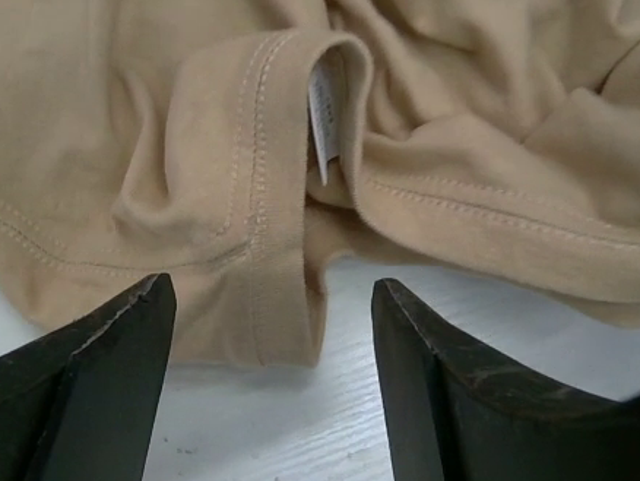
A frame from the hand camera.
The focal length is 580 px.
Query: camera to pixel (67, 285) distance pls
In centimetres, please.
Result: approximately 19.3 cm
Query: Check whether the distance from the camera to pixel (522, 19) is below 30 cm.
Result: yes
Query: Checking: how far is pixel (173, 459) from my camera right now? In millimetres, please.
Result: approximately 195 mm
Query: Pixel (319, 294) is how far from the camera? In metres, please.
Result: approximately 0.197 m
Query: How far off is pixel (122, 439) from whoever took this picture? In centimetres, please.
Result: approximately 10.9 cm
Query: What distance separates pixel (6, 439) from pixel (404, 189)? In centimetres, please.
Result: approximately 12.6 cm
